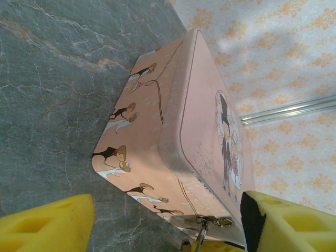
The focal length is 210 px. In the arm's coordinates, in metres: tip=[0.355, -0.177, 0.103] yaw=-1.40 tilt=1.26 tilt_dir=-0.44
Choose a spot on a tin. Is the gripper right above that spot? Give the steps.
Tin: at (173, 131)
Spot straight below the gripper: (47, 209)
Offset right in the image ≈ 0.019 m
Offset up in the image ≈ 0.044 m
Image right, in the arm's axes = (cos(yaw), sin(yaw)) = (cos(-1.40), sin(-1.40)) = (0.170, -0.985)
Image up, in the arm's axes = (-sin(yaw), cos(yaw)) = (0.985, 0.170)
Move = offset right · image right + offset up · image up = 0.019 · (0.170, -0.985) + 0.044 · (0.985, 0.170) = (0.047, -0.011) m
New position = tip + move = (0.355, -0.177) + (0.047, -0.011) = (0.402, -0.188) m
Distance to move = √(0.047² + (-0.011)²) = 0.048 m
Lined up (within 0.02 m)? 0.048 ≥ 0.02, so no
